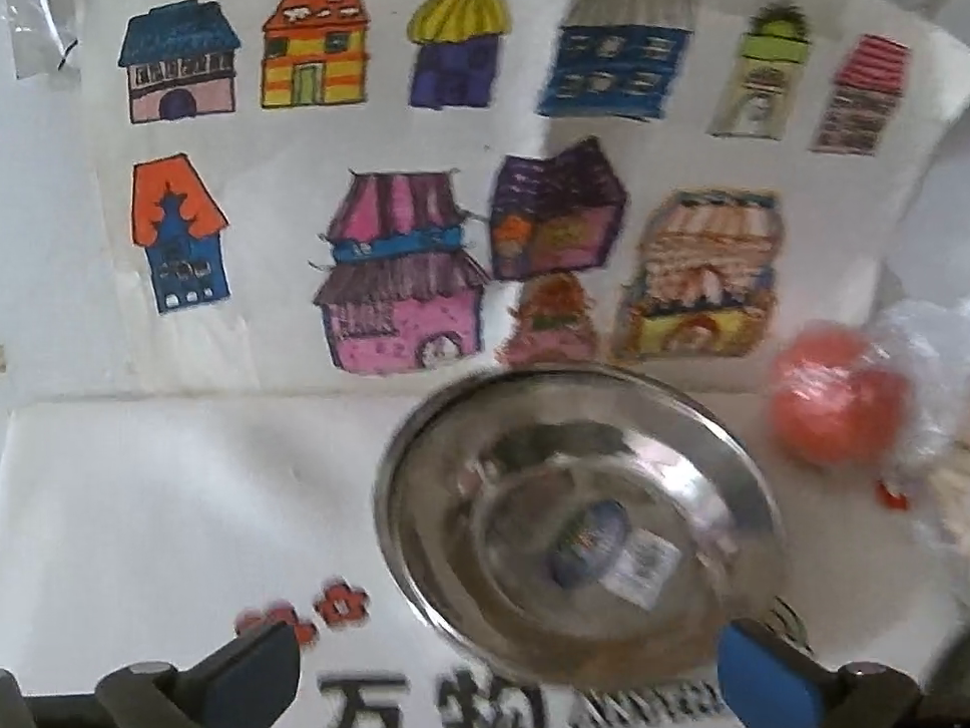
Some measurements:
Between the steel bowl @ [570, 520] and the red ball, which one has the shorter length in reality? red ball
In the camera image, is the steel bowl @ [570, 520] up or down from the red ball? down
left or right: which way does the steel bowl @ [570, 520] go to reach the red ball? right
